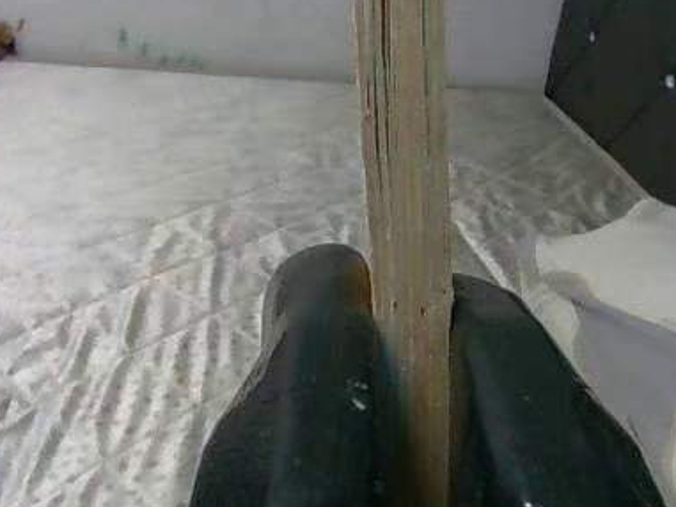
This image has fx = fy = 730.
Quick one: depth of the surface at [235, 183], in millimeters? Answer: It's about 1008 mm away.
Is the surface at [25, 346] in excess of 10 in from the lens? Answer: Yes
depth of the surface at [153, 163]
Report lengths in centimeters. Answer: About 103.5 cm from the camera.
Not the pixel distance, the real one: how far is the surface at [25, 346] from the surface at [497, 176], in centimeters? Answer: I get 71.6 cm.
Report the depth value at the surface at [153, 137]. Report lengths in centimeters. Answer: Looks like 111.8 cm.
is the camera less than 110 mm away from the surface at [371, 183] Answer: Yes
